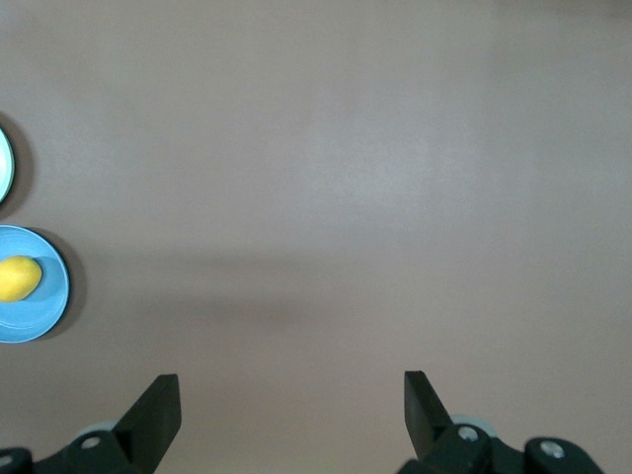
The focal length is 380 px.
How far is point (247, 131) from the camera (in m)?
0.62
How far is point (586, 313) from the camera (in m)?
0.64
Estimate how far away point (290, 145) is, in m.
0.62
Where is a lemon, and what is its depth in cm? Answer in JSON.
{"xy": [17, 278], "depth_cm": 60.1}
